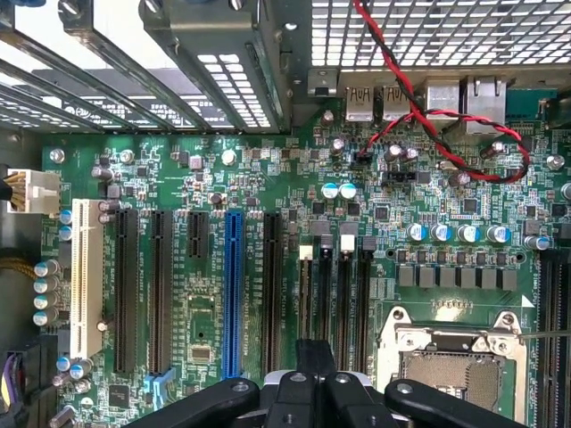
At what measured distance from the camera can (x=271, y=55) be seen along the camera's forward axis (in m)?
0.109

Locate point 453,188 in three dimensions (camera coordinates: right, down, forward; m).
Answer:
(0.089, -0.016, 0.185)

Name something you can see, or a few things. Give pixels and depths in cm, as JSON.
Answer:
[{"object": "metal-framed processor socket", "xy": [455, 366], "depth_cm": 18.4}]

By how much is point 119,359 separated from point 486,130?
21.8 centimetres

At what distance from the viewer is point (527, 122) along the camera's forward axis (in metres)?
0.182

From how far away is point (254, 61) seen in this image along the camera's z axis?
10.2 cm

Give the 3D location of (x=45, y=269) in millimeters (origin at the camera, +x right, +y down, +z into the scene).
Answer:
(-133, 29, 193)

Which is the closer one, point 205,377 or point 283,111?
point 283,111

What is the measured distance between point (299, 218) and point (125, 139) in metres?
0.108

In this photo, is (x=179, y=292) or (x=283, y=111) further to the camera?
(x=179, y=292)

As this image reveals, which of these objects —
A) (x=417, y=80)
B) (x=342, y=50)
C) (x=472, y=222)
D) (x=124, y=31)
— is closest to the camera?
(x=124, y=31)

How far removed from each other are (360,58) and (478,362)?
16.3 centimetres

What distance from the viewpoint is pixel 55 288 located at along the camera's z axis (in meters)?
0.200

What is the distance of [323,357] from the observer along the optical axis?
0.422ft

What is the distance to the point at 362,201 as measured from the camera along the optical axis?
188 mm

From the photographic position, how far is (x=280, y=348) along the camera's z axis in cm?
19.2

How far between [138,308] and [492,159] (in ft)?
0.687

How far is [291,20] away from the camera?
4.55 inches
